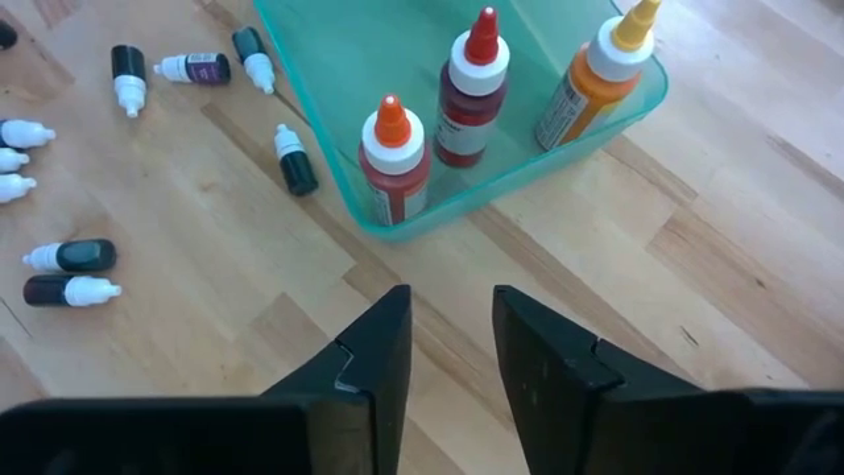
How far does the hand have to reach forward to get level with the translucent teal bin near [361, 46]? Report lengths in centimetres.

24.0 cm in the pointing direction.

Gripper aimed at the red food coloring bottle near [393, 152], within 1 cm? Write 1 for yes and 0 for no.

0

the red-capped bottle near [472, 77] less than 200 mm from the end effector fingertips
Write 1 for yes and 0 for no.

1

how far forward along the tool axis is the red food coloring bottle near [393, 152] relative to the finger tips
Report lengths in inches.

3.5 in forward.

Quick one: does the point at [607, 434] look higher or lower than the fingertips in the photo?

In the photo, the point at [607, 434] appears lower than the fingertips.

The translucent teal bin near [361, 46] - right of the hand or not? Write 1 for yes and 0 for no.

0

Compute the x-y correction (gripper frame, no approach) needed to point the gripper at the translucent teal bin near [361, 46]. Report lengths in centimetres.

To line the gripper up with the translucent teal bin near [361, 46] in its own frame, it should move 5.3 cm left and 7.5 cm up.

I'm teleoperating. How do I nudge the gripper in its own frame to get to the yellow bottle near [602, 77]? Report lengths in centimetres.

Measured from the fingertips in the end effector's frame, the yellow bottle near [602, 77] lies 8.0 cm right, 5.5 cm up and 13.1 cm forward.

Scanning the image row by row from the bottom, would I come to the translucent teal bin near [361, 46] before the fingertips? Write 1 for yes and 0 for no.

0.

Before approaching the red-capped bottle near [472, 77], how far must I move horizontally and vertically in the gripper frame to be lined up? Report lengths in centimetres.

To center the red-capped bottle near [472, 77] on the tool axis, the gripper moves 1.3 cm right and 5.5 cm up.

